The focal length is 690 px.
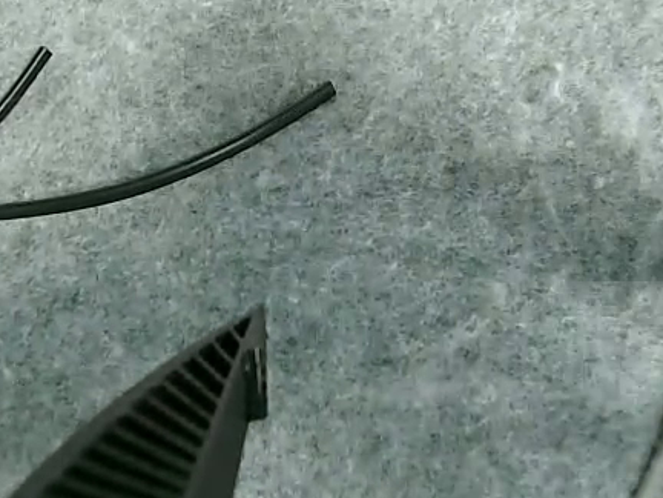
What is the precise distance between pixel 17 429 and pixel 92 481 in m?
0.114

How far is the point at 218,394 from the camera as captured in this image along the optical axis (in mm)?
111

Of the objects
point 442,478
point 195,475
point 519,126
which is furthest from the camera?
point 519,126

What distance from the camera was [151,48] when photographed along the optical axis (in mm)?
213

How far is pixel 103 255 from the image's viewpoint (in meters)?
0.197

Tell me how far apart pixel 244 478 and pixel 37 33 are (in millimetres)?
150

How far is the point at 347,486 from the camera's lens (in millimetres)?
181

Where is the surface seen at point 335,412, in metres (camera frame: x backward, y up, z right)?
(-0.185, -0.043, 0.001)

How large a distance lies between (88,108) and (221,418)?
138 millimetres

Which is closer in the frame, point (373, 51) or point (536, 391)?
point (536, 391)

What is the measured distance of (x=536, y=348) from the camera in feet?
0.613

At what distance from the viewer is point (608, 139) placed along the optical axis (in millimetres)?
201

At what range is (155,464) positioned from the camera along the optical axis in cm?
9.3

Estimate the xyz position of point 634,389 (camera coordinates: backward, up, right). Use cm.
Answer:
(-18.4, -3.6, 7.8)

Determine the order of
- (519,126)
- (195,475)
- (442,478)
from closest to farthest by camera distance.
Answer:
(195,475) < (442,478) < (519,126)

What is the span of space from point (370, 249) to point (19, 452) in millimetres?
109

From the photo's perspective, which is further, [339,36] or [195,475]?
[339,36]

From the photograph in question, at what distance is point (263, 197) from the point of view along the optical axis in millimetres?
200

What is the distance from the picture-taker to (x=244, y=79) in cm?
21.0

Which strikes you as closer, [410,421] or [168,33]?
[410,421]

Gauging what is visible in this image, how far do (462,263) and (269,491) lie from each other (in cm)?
7.9

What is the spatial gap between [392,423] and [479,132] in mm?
86

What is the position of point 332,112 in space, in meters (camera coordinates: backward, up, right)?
(-0.206, 0.041, 0.000)
